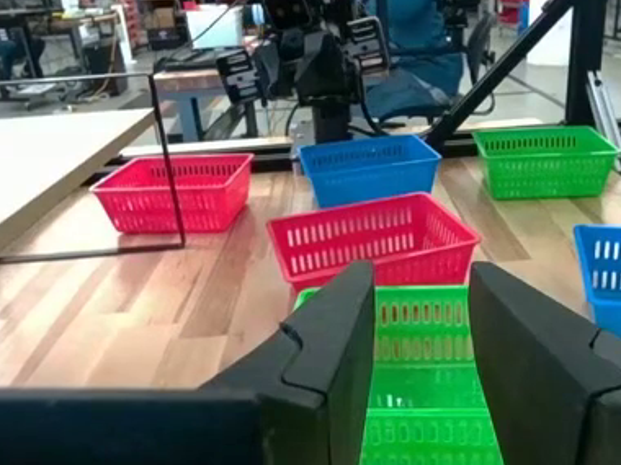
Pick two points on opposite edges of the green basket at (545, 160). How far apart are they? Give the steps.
True size ≈ 14.6 cm
Edges: (486, 164), (616, 160)
Size in the image = √((616 − 486)² + (164 − 160)²) = 130 px
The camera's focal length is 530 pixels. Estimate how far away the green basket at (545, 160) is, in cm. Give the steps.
Distance = focal length × true size / size in the image = 530 × 14.6 / 130 = 59.5 cm
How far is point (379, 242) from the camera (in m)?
0.496
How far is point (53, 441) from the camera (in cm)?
3.4
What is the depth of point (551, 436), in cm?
6.9
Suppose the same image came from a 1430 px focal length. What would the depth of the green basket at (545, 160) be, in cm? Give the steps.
Distance = focal length × true size / size in the image = 1430 × 14.6 / 130 = 160.6 cm
